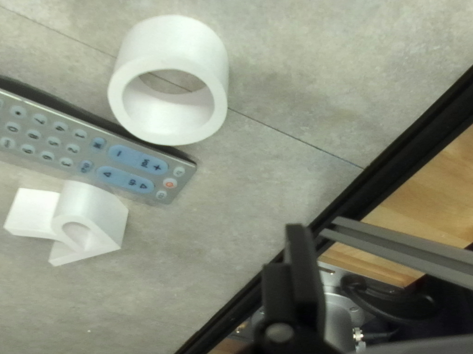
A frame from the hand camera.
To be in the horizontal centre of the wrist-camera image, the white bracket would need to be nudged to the right.
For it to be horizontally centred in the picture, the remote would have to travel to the right.
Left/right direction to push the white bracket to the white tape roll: right.
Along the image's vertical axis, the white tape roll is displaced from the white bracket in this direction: up.
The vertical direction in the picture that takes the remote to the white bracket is down.
